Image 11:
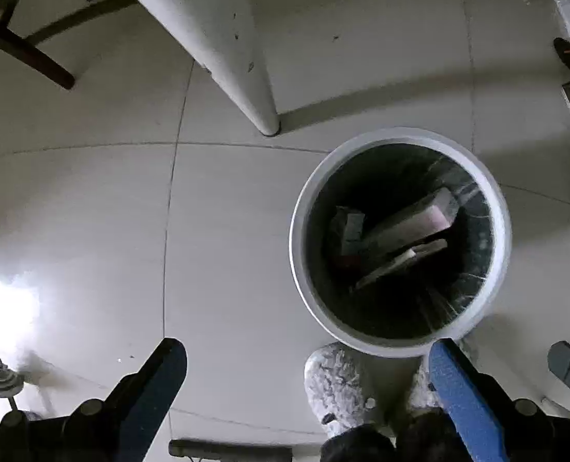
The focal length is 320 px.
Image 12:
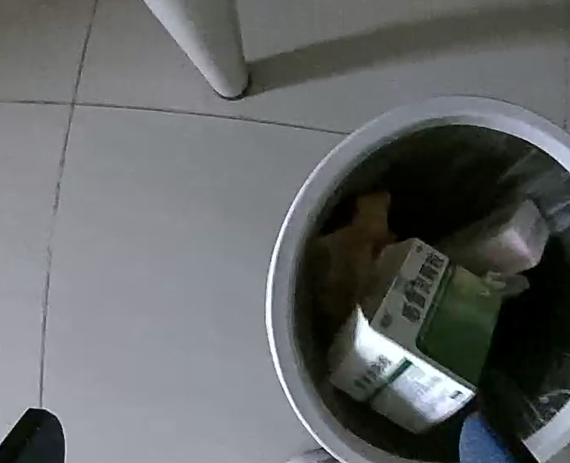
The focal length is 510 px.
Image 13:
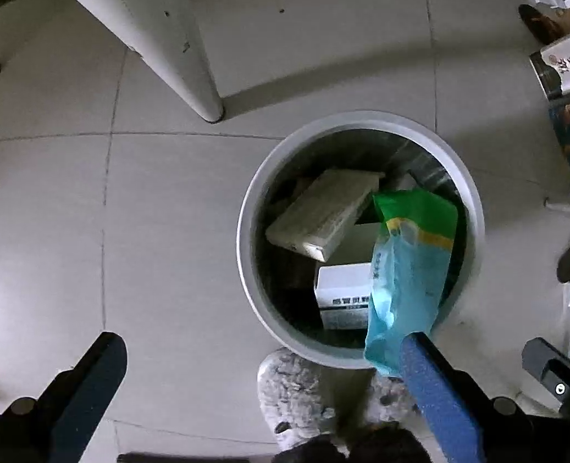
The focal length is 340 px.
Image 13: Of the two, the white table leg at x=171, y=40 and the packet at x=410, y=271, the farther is the packet.
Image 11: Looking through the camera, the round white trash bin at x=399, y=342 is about 31.9cm away.
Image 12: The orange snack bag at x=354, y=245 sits 36.7cm from the camera.
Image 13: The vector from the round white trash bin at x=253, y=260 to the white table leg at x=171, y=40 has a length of 20.8cm.
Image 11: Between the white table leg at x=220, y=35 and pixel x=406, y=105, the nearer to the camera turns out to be the white table leg at x=220, y=35.
